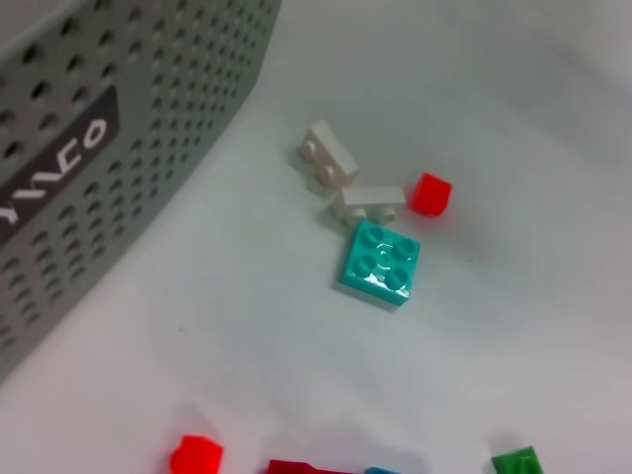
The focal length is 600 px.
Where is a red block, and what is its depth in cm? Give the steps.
Location: (431, 197)
Edges: (424, 214), (438, 179)
Span in pixels = √((438 - 424)² + (214 - 179)²) = 38 px
Real span ≈ 1.9 cm
Distance = focal length × real span / span in pixels = 600 × 1.9 / 38 = 30.0 cm
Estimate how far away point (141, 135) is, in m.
0.184
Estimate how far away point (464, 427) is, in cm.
25.9
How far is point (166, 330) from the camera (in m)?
0.243
